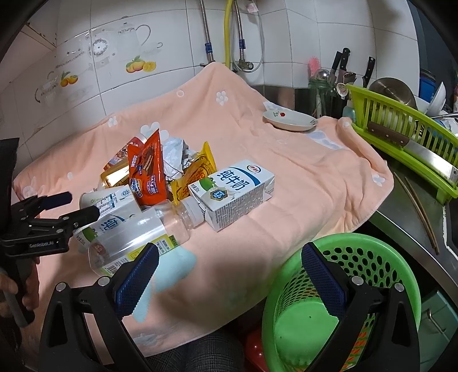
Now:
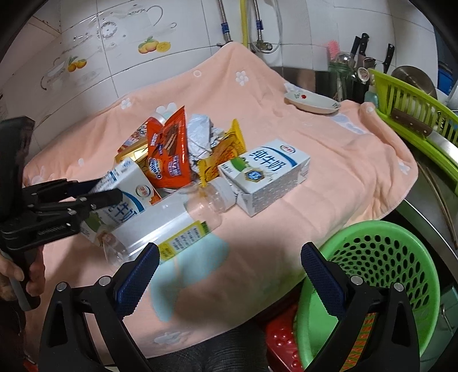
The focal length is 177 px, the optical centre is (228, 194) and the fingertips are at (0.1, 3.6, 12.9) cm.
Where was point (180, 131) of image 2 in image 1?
[155, 153]
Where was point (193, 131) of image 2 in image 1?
[167, 154]
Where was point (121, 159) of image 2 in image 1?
[106, 177]
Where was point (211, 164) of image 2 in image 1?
[182, 184]
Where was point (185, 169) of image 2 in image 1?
[162, 187]
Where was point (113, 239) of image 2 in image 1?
[103, 249]
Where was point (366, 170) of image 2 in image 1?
[335, 185]
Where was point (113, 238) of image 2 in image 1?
[103, 248]
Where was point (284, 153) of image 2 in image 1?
[250, 173]
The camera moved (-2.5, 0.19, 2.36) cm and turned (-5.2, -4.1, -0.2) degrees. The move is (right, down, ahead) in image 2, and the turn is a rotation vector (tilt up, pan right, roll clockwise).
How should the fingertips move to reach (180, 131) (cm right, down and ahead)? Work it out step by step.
In image 1: (155, 153)
Lens distortion: too large to triangulate
Depth ≈ 21.9 cm
Right of the camera ≈ -6.4 cm
Down from the camera ≈ -8.4 cm
Offset = (right, down, depth) − fingertips = (-6.4, -8.4, 21.9) − (0.1, 3.6, 12.9) = (-6.5, -12.0, 9.0) cm
Is that point where the fingertips would close? no
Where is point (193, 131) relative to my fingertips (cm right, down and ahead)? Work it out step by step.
In image 1: (167, 154)
Lens distortion: too large to triangulate
Depth ≈ 22.6 cm
Right of the camera ≈ -4.7 cm
Down from the camera ≈ -8.6 cm
Offset = (right, down, depth) − fingertips = (-4.7, -8.6, 22.6) − (0.1, 3.6, 12.9) = (-4.8, -12.2, 9.7) cm
Is that point where the fingertips would close? no
